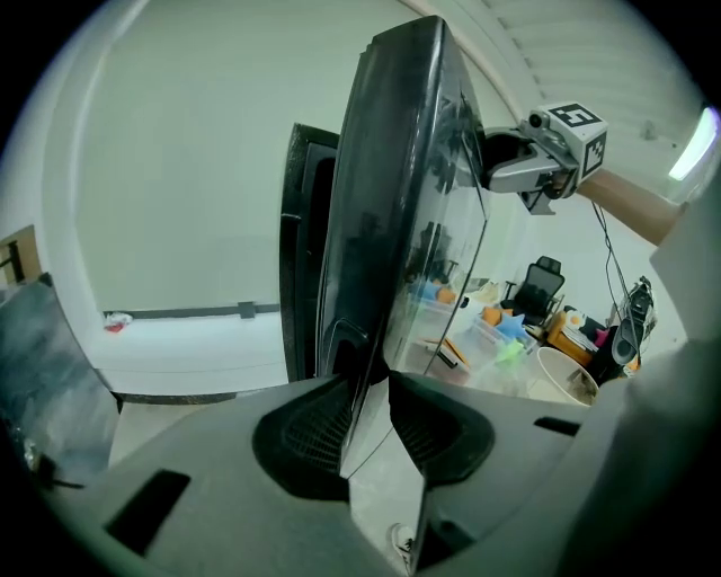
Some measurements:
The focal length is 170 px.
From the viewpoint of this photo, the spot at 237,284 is 708 millimeters away.
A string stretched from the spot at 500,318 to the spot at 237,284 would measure 2202 millimeters.
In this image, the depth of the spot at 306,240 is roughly 203 millimeters.
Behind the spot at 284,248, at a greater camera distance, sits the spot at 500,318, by 1307 millimeters.
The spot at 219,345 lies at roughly 634 millimeters from the camera.
